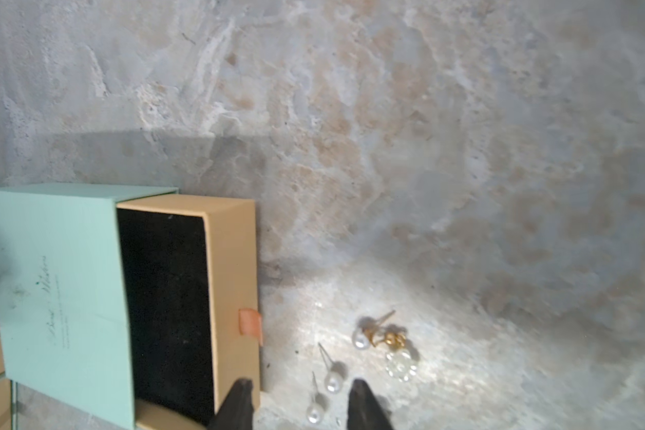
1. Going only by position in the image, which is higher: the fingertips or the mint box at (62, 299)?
The mint box at (62, 299).
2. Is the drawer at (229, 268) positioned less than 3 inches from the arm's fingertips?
Yes.
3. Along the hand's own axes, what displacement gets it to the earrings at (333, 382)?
0.4 inches to the right; 1.3 inches down; 1.2 inches forward.
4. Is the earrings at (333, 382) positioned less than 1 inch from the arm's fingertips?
No.
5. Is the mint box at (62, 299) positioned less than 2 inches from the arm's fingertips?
No.
